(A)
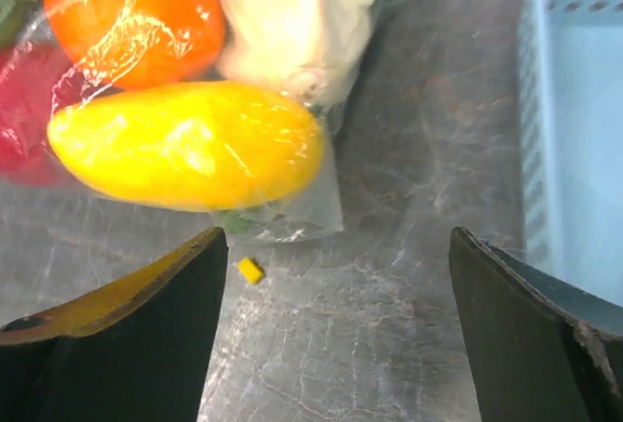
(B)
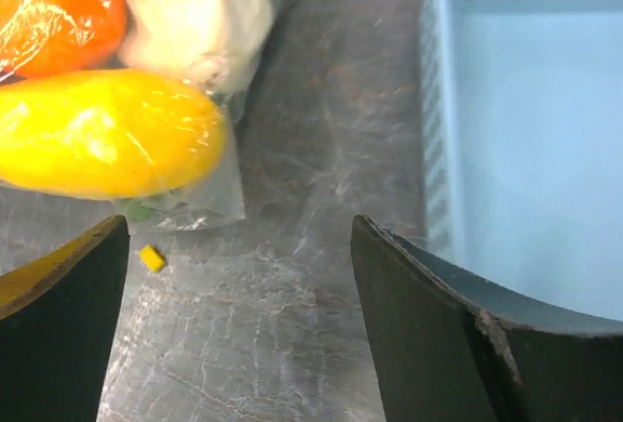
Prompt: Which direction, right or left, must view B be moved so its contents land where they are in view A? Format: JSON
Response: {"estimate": "right"}

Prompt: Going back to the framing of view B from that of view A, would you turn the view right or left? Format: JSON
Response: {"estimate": "right"}

